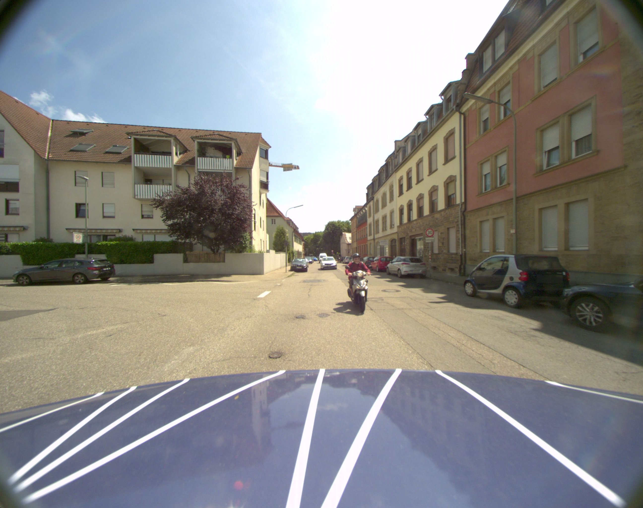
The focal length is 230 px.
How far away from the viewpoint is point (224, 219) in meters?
17.4

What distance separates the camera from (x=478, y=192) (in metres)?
13.4

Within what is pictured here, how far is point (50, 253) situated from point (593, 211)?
2906 centimetres

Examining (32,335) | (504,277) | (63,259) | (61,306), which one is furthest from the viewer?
(63,259)

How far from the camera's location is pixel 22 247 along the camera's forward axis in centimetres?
1524

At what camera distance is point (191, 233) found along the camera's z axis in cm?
1482

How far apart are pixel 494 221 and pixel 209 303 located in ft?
47.2

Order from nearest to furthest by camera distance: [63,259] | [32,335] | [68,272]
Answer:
[32,335] < [68,272] < [63,259]

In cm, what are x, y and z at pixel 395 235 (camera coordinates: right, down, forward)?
(878, -248, 2713)

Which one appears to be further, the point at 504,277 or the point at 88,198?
the point at 88,198

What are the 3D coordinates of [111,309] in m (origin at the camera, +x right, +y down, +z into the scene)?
(-6.77, 1.68, 7.25)

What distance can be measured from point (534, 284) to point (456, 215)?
34.7ft

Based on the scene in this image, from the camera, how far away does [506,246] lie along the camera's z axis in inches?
448

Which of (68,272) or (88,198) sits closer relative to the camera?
(68,272)

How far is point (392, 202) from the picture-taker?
28026 mm

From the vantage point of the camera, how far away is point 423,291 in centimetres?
998

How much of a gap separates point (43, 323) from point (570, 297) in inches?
490

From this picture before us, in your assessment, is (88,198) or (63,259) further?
(88,198)

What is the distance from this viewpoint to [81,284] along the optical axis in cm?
1263

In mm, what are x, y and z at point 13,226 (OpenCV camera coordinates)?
(-24248, -2344, 17674)

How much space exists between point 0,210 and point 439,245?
3420cm

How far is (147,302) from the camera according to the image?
8099mm

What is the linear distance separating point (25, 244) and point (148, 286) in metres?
14.6
